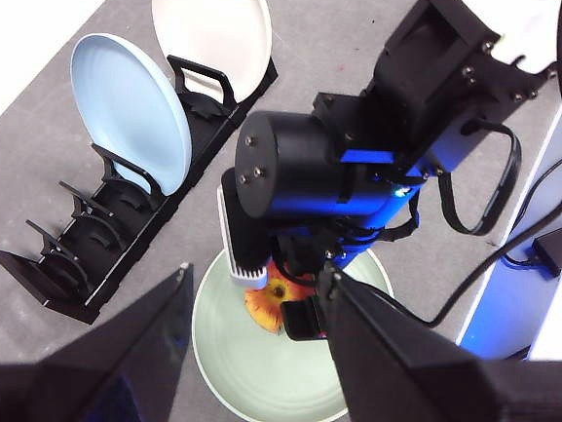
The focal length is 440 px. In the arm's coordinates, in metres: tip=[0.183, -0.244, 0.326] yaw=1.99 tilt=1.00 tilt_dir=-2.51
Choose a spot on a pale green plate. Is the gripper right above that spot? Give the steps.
Pale green plate: pixel (268, 377)
Going straight down, the gripper lands at: (375, 420)
Gap right in the image: about -0.095 m
Gap up in the image: about 0.040 m
Image right, in the arm's axes = (cos(yaw), sin(yaw)) = (cos(1.99), sin(1.99)) = (-0.407, 0.913)
Image up, in the arm's axes = (-sin(yaw), cos(yaw)) = (-0.913, -0.407)
Move = gap right * image right + gap up * image up = -0.095 * (-0.407, 0.913) + 0.040 * (-0.913, -0.407) = (0.002, -0.103) m
New position = tip + move = (0.183, -0.244) + (0.002, -0.103) = (0.185, -0.347) m
Distance to move = sqrt(0.002^2 + (-0.103)^2) = 0.103 m
Lined up (within 0.02 m)? 0.103 >= 0.02, so no
